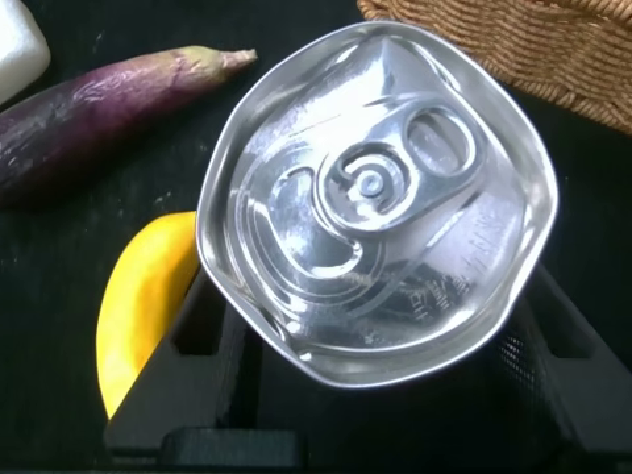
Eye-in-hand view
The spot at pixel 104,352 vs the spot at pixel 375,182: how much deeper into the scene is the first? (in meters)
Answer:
About 0.102 m.
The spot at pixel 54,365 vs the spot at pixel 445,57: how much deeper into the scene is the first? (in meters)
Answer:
About 0.134 m.
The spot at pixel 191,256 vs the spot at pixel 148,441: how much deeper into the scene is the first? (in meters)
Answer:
About 0.136 m.
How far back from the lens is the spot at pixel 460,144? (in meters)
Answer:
The depth is 0.092 m.
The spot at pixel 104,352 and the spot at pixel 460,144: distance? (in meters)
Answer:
roughly 0.175 m
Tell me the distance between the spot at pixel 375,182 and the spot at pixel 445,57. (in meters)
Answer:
Best guess: 0.035 m.
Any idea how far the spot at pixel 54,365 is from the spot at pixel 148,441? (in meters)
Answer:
I get 0.194 m.
